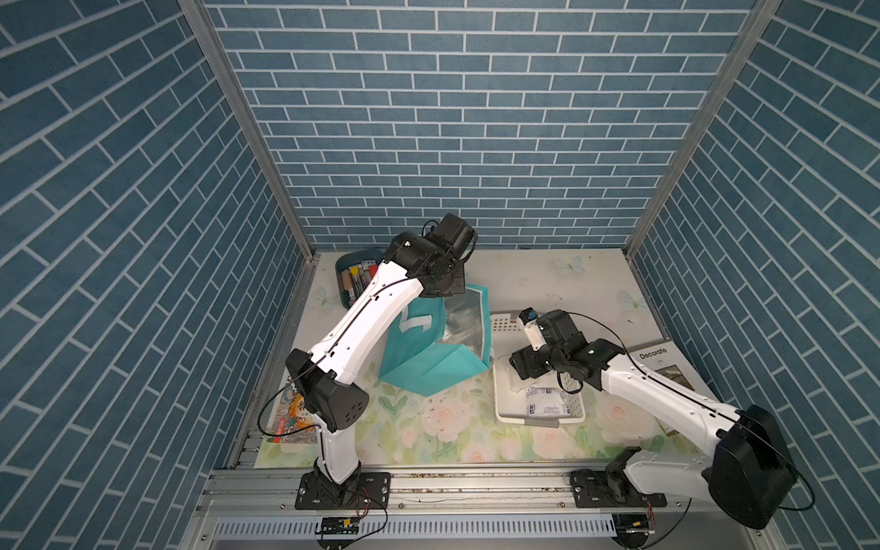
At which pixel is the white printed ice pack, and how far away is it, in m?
(541, 402), 0.855 m
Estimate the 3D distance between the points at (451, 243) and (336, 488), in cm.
49.9
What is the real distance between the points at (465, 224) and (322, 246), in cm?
85.1
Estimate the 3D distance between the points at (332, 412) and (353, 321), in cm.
12.3
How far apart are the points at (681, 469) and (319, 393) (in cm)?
56.0
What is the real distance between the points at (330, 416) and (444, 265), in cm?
27.2
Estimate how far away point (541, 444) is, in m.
0.820
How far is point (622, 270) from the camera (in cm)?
120.3
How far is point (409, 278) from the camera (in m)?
0.489
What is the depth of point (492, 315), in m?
0.955
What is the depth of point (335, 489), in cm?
62.3
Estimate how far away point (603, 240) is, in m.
1.253
